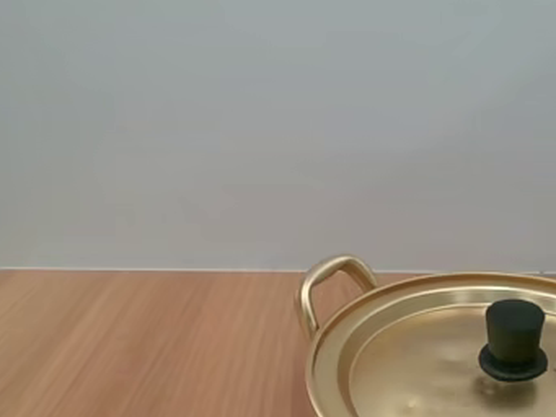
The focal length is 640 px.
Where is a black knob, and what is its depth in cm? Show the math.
Location: (516, 339)
Endpoints: (512, 298), (512, 381)
Size in the image = 381 - 298 = 83 px
True size ≈ 3.3 cm
Depth = focal length · true size / size in the image = 640 · 3.3 / 83 = 25.4 cm
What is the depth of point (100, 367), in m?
0.393
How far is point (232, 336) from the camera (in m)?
0.422
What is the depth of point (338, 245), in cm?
49.4
